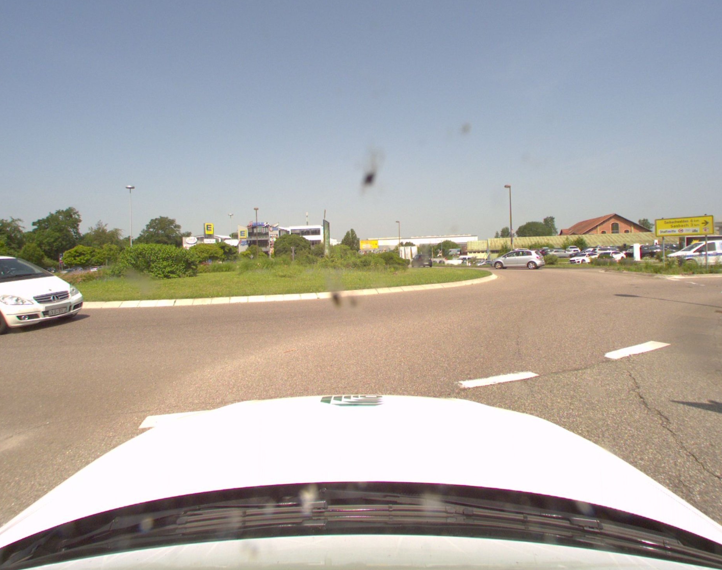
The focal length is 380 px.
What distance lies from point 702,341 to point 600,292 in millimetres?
6808

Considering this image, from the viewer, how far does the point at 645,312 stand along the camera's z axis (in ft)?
29.0

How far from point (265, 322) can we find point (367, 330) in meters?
2.29

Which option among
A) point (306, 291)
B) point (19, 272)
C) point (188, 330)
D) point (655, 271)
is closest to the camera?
point (188, 330)

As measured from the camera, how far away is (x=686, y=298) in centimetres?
1114

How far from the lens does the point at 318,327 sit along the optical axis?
24.2ft

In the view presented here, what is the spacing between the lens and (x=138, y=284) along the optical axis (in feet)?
50.0

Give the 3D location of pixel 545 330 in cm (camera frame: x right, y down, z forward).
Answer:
(329, 78, 706)

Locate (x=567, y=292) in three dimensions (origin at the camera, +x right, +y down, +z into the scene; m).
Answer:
(6.57, 0.20, 12.46)

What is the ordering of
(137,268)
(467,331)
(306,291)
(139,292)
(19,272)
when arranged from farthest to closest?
1. (137,268)
2. (139,292)
3. (306,291)
4. (19,272)
5. (467,331)

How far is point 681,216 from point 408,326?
21.7 metres

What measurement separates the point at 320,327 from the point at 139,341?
127 inches

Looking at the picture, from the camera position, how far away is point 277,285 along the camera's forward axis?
1302 centimetres

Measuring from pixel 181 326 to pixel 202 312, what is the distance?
157cm

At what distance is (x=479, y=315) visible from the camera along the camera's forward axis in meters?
8.40

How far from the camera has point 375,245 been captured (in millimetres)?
48851

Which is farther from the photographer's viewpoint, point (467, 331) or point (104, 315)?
point (104, 315)

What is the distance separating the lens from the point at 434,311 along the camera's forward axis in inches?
353

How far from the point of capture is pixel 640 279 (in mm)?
17624

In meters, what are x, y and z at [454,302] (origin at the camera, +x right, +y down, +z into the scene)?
(2.45, 0.44, 10.24)

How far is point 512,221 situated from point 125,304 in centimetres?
3592

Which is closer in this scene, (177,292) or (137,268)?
(177,292)

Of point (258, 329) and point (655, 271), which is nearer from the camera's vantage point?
point (258, 329)
